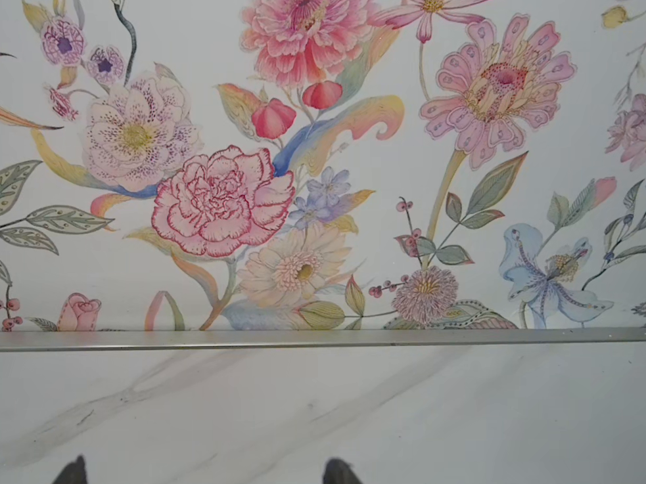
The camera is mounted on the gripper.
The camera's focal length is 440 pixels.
> The point at (x=106, y=383) or the point at (x=34, y=90): which one is nearer the camera?
point at (x=34, y=90)
> Has the point at (x=580, y=268) got more than 1500 mm of space between it and the camera?
no
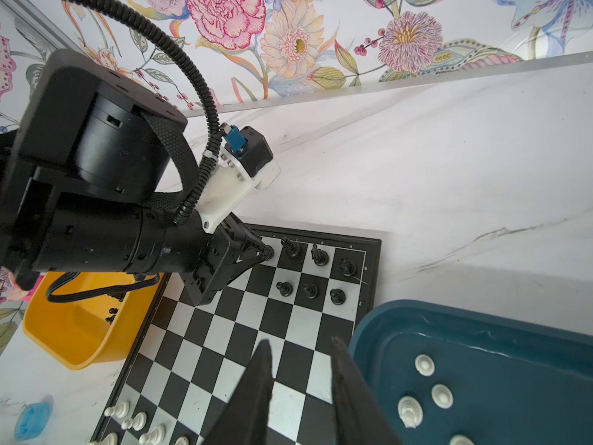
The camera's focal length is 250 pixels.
> The point at (x=434, y=162) or the point at (x=288, y=358): which one is nearer the camera?
point at (x=288, y=358)
> Has the point at (x=262, y=331) got more than 500 mm of space between it and the camera?
no
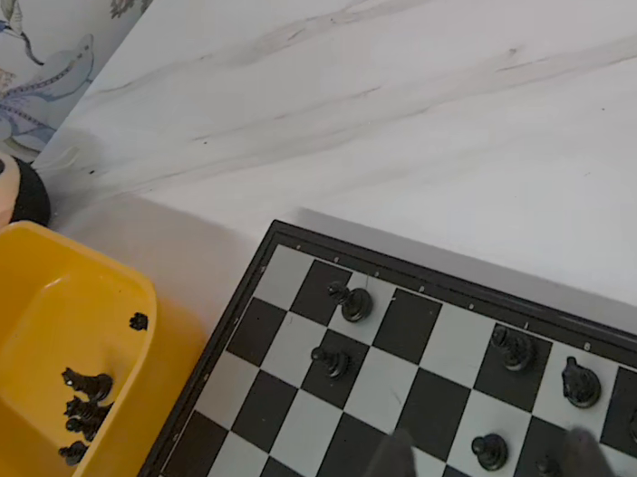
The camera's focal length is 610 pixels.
> The point at (x=416, y=115) or the point at (x=558, y=368): which one is nearer the camera?
point at (x=558, y=368)
> Has the point at (x=267, y=291) got more than 900 mm of space between it and the camera?
no
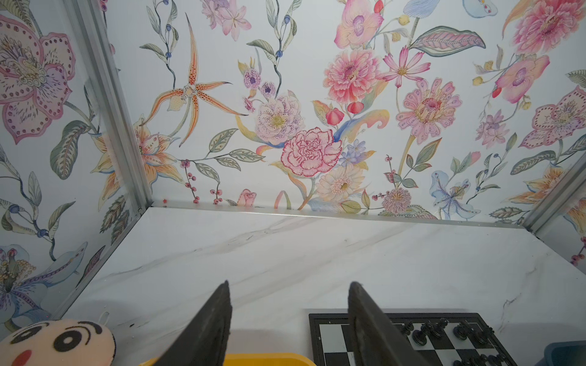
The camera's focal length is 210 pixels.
> Has the point at (x=216, y=329) got more than 40 mm of space between it and the camera?
yes
